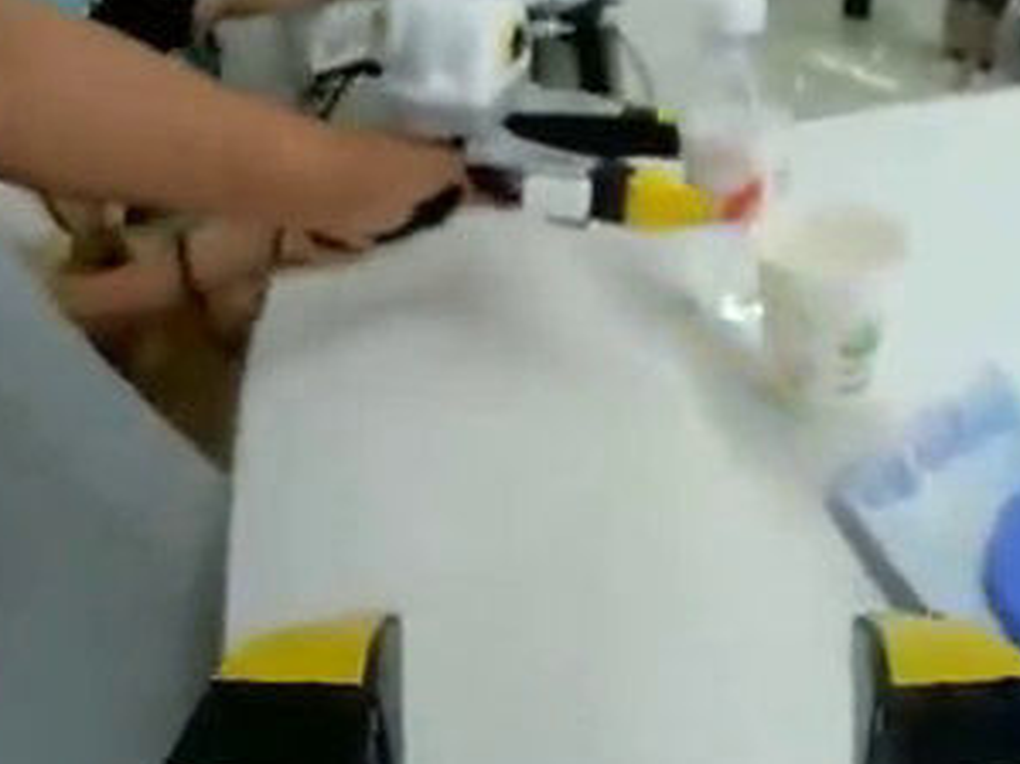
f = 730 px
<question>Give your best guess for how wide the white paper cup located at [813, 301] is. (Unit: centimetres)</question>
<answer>Looks like 5.3cm.</answer>
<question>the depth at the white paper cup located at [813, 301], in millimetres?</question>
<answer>I'd estimate 291mm.</answer>
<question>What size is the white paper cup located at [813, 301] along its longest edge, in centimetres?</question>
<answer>close to 9.1cm</answer>
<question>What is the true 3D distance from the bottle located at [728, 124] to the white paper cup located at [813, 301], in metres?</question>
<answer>About 0.100m apart.</answer>
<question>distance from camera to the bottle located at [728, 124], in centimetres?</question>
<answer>I'd estimate 33.7cm.</answer>
